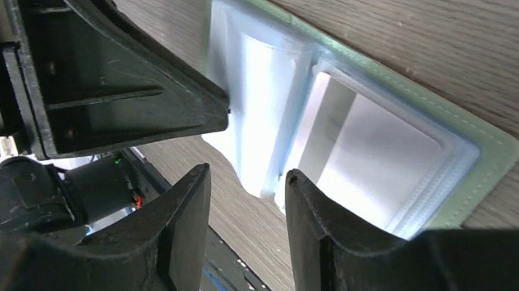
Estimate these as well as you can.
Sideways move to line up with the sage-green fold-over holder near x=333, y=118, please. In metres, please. Right by 0.037m
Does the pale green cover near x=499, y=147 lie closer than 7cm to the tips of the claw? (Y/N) N
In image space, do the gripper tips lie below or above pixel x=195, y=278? Above
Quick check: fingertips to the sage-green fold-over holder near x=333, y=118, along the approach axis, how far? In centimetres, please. 1.8cm
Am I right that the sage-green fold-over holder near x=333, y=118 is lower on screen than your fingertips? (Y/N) N
